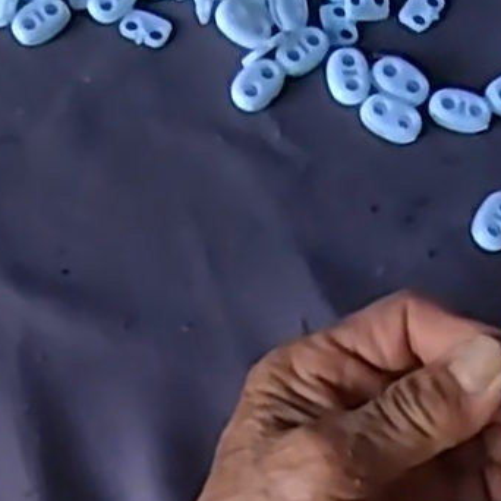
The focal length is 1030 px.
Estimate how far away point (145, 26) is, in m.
0.382
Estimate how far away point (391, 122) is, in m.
0.371
